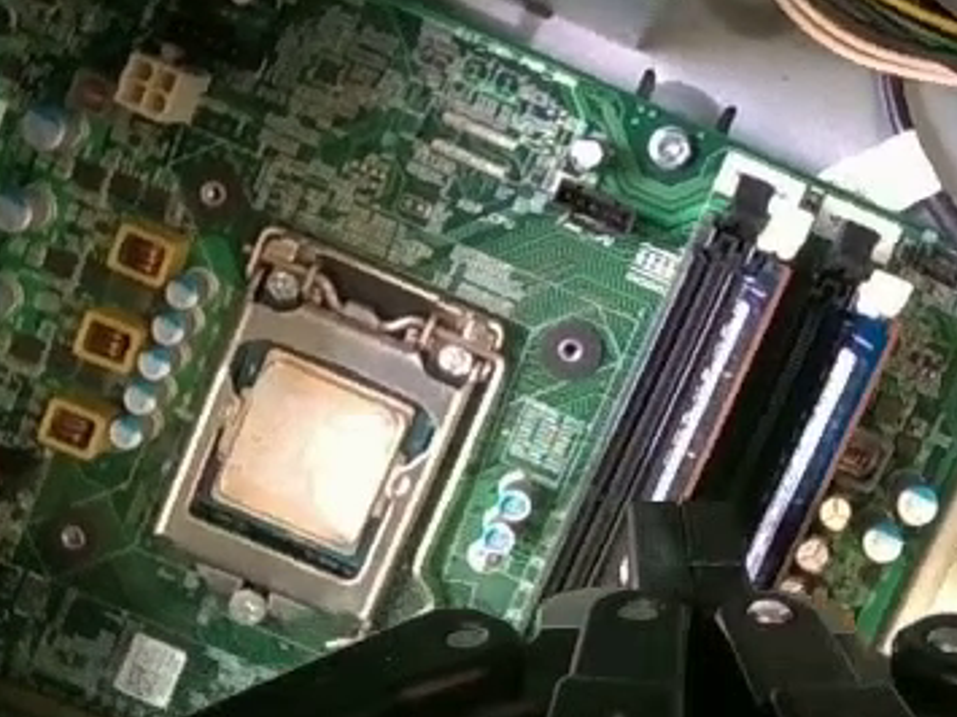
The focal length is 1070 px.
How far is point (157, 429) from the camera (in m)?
0.207
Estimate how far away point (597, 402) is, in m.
0.210
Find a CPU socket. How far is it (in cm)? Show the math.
Pixel: (359, 378)
Edges: (274, 601), (392, 277)
Span in pixels = sqrt((392 - 274)**2 + (601 - 277)**2) = 345 px
Actual span ~ 6.8 cm
Distance from the camera = focal length * actual span / span in pixels = 1070 * 6.8 / 345 = 21.1 cm
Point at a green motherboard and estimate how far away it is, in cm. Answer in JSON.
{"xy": [95, 122], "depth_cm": 20.3}
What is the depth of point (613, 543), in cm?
21.1
